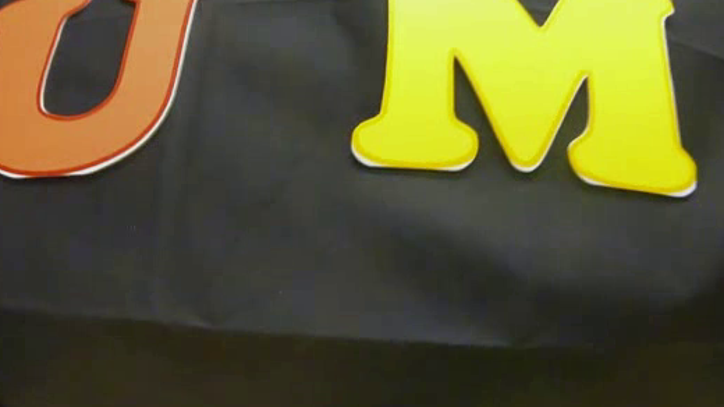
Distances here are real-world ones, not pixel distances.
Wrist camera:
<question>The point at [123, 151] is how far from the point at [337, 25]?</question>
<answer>0.231 m</answer>
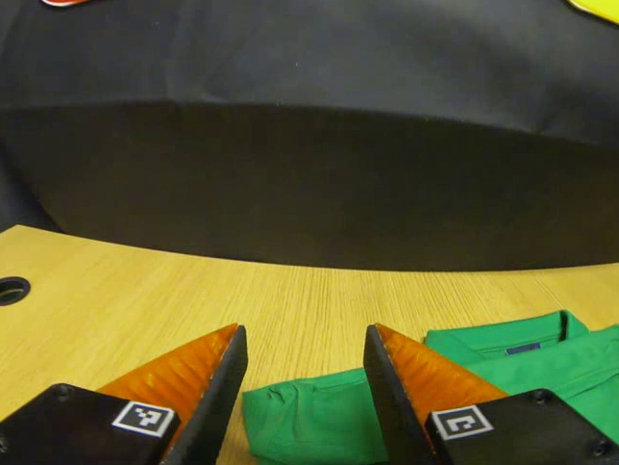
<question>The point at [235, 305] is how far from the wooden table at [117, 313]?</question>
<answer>0.100 m</answer>
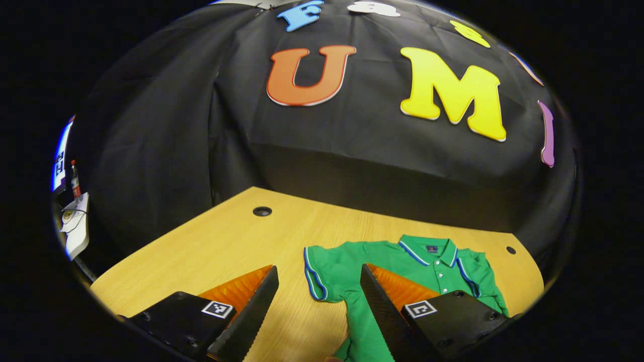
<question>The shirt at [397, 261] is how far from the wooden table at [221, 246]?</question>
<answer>0.350 m</answer>
